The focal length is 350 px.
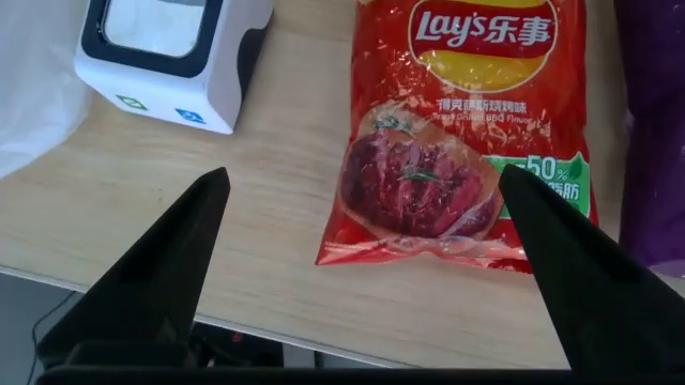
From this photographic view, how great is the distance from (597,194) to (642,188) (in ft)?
0.14

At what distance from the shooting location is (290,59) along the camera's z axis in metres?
0.27

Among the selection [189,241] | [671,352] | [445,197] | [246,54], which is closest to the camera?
[671,352]

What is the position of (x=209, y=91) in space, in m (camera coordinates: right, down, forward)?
(-0.079, -0.060, 0.209)

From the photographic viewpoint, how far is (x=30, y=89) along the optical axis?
22.7cm

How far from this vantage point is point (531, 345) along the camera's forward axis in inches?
9.02

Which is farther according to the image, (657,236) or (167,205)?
(167,205)

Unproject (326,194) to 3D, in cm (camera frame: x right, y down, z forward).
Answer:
(-0.9, 0.3, 25.0)

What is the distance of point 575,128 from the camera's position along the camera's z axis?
0.635ft

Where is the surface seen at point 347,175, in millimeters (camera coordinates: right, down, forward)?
(4, -8, 200)

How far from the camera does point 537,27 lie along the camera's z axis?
0.20 m

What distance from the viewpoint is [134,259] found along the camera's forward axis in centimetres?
8.1

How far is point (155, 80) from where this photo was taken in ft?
0.69

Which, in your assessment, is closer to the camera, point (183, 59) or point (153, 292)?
point (153, 292)

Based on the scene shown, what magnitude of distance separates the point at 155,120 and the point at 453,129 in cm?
21.7

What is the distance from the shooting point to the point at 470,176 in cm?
18.6

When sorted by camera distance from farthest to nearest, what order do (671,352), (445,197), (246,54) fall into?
1. (246,54)
2. (445,197)
3. (671,352)

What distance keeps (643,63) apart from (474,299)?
182mm

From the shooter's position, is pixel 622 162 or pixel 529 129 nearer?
pixel 529 129

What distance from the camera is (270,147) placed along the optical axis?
258mm

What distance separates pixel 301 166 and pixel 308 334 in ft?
0.39

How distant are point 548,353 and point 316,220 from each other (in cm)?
17.9

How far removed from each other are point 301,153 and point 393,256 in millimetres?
104
